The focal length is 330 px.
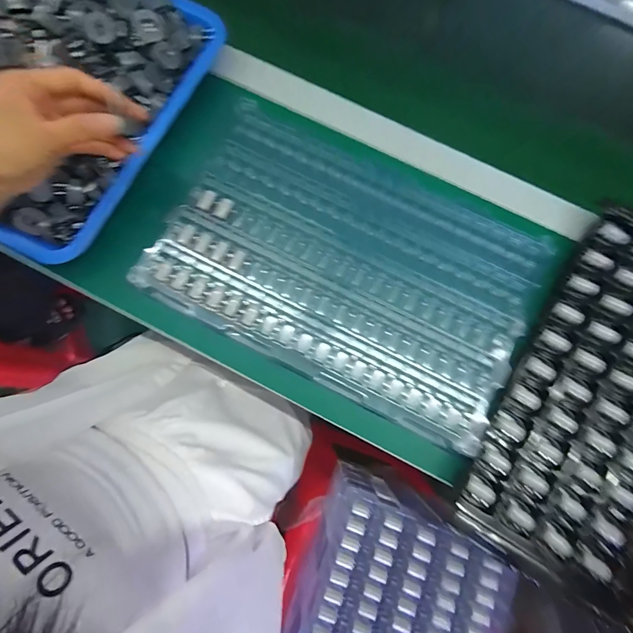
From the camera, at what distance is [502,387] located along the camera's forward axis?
31.6 cm

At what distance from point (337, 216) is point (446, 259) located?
12.5 centimetres

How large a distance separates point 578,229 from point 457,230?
0.142m

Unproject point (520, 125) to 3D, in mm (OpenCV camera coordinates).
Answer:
(411, -386, 660)

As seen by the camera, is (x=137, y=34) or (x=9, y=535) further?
(x=137, y=34)

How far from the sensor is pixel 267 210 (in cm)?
35.0

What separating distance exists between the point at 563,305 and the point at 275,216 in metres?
0.308

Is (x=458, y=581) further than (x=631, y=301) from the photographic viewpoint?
Yes

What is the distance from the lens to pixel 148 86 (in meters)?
0.343

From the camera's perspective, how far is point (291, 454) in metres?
0.487

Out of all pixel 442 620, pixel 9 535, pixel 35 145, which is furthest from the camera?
pixel 442 620

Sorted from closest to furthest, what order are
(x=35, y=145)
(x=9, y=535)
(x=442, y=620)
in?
(x=9, y=535), (x=35, y=145), (x=442, y=620)

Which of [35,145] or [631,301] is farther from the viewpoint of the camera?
[631,301]

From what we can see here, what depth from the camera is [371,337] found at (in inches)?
12.76

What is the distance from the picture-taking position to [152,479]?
348mm

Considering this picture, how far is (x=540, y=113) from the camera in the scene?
63.1cm

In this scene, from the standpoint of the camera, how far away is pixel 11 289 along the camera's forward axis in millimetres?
810

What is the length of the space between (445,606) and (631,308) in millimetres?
394

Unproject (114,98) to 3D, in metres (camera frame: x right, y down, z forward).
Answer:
(-0.167, -0.181, 0.272)

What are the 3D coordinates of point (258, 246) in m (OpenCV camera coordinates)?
(-0.060, -0.073, 0.341)

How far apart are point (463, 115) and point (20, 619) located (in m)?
0.887

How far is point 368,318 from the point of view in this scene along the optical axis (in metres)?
0.328

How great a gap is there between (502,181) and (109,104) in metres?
0.399
